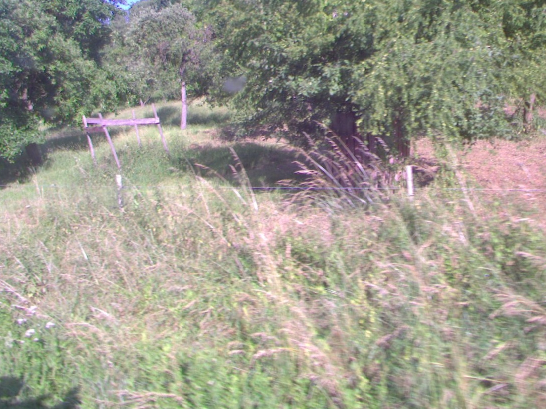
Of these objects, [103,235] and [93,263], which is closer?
[93,263]

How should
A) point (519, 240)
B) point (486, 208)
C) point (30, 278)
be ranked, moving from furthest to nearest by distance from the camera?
1. point (486, 208)
2. point (519, 240)
3. point (30, 278)

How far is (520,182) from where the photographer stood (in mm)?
10245

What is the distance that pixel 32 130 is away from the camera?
61.7 ft

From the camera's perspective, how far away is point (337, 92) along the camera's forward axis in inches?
331

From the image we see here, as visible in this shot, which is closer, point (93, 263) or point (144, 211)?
point (93, 263)

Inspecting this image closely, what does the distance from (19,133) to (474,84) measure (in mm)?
16368

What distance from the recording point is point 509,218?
7.78 m

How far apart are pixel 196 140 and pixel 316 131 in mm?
11420

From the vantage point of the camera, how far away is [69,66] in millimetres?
19555

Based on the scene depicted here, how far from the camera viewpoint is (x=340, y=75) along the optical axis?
8.29 meters

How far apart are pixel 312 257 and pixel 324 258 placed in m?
0.15

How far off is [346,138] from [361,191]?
113 cm

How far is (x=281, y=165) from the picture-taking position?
47.8ft

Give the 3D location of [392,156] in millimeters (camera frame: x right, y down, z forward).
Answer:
(2132, -816, 8485)

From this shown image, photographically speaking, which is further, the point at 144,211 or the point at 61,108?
the point at 61,108

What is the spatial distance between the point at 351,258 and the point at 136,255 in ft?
8.89

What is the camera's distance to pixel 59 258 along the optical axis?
6.03m

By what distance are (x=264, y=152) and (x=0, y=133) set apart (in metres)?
8.38

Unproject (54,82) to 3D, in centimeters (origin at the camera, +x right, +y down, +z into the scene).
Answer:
(-850, -466, 2091)

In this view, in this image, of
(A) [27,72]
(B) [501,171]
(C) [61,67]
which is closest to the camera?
(B) [501,171]

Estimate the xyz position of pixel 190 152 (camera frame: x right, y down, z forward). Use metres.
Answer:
(-2.61, -1.63, 16.57)

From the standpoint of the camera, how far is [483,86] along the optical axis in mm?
8263
